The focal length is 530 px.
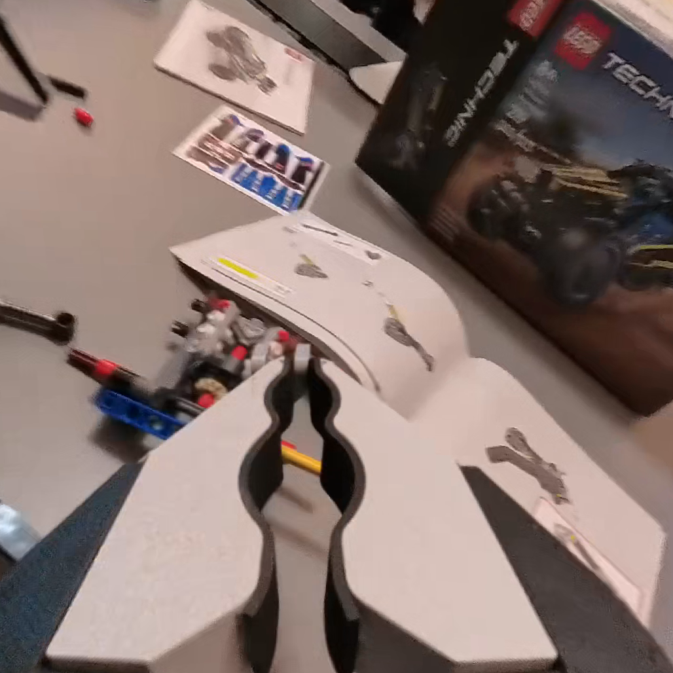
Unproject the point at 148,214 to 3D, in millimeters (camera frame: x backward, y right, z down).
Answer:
(-258, -92, -57)

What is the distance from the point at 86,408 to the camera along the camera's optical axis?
174 millimetres

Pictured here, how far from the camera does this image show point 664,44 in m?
0.28

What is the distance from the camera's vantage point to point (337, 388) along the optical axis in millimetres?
117

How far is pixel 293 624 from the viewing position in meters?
0.15

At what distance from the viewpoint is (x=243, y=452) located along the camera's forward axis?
0.09 metres

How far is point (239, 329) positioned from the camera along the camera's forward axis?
0.677 ft

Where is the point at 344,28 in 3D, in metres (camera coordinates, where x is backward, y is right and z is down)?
(-0.602, 0.003, -0.312)

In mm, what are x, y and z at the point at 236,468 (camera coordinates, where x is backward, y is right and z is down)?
(-90, -18, 24)

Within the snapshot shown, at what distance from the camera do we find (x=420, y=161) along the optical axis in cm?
36.0

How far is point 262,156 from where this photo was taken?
34.6 centimetres

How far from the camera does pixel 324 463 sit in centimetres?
10.5
